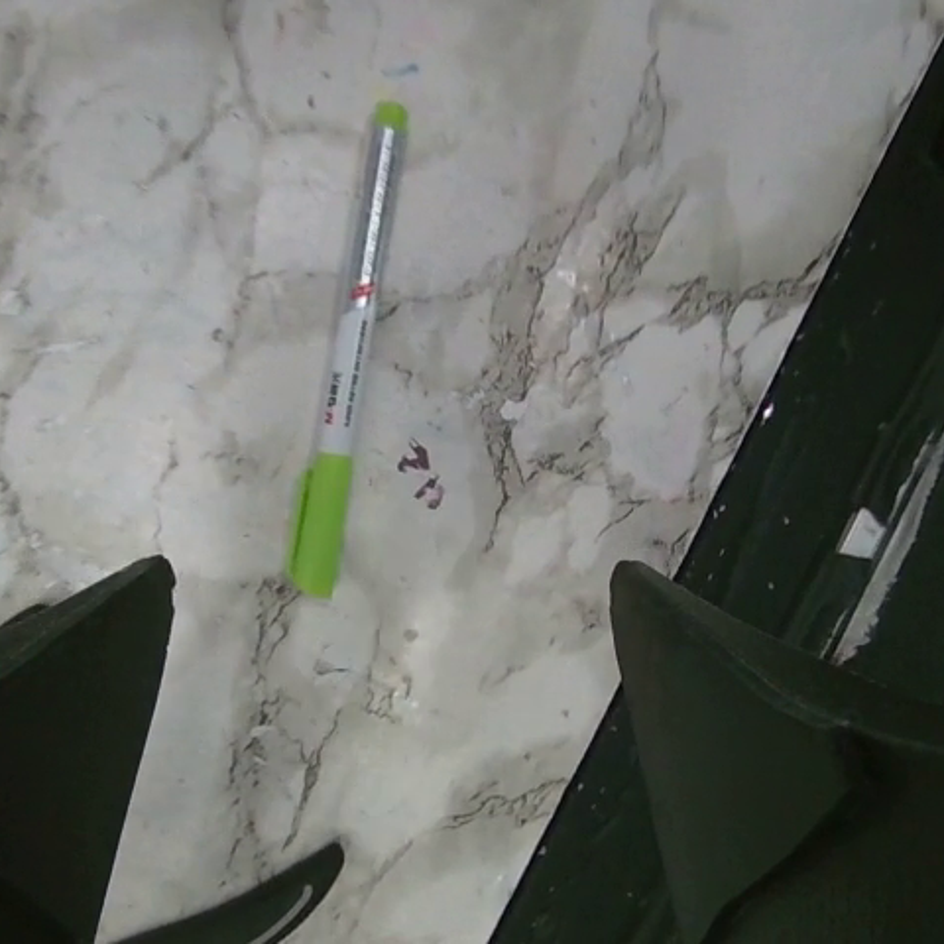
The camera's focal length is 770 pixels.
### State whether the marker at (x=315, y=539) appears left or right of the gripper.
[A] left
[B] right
A

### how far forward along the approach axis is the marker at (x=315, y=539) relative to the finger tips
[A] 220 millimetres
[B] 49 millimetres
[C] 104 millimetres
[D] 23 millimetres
B

